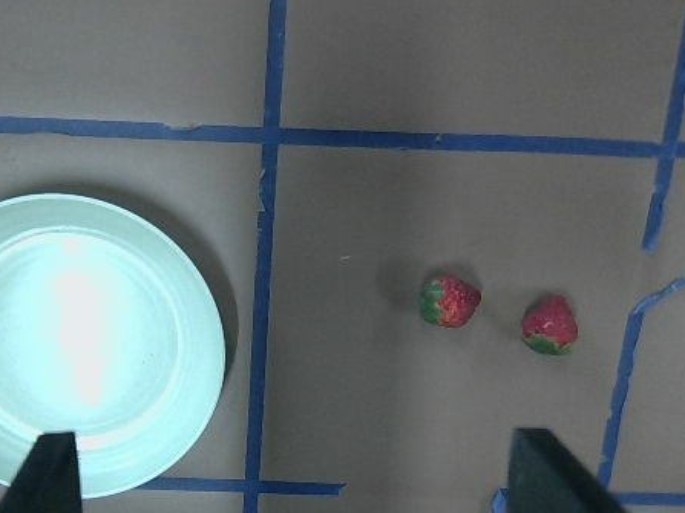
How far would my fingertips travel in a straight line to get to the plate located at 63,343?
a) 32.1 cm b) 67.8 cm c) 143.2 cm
a) 32.1 cm
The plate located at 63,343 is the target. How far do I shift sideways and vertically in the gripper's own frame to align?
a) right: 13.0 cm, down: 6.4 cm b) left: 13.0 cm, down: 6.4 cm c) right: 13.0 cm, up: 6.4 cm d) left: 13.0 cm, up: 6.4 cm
b) left: 13.0 cm, down: 6.4 cm
